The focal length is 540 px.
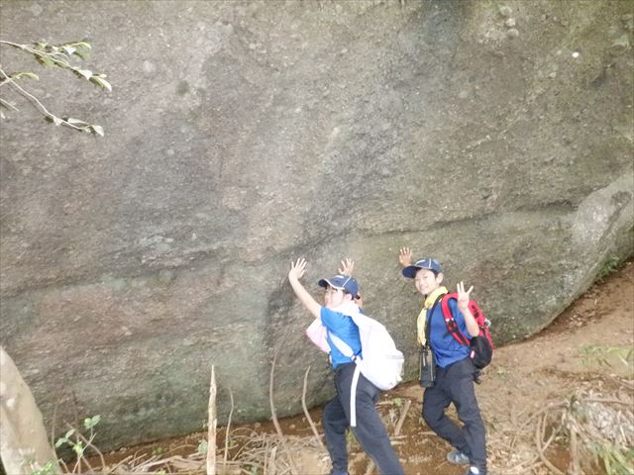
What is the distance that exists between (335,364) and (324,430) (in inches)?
23.4

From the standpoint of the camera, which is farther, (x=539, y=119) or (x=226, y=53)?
(x=539, y=119)

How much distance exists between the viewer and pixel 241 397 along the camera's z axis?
161 inches

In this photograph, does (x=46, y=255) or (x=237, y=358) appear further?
(x=237, y=358)

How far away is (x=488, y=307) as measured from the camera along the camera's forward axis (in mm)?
4691

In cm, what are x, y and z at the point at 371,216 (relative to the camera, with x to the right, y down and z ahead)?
(41, -16, 401)

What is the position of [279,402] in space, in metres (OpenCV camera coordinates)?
(-0.29, 1.29, 4.21)

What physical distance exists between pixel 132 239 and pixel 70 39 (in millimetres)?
1242

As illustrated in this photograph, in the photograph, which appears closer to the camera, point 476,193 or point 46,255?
point 46,255

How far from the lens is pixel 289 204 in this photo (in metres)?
3.73

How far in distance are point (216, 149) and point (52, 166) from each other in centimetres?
97

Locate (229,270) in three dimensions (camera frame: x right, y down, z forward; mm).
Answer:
(-618, 234, 3801)

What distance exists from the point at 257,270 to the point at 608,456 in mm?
2743

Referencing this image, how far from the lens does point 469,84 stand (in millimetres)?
3836

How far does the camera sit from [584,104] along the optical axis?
4.18m

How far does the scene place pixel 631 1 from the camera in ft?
12.7

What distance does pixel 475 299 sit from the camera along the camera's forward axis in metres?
4.59

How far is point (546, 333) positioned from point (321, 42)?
3.43 m

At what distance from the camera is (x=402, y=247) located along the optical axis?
4.18 metres

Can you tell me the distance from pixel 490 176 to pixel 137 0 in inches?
109

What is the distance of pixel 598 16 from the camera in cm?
389
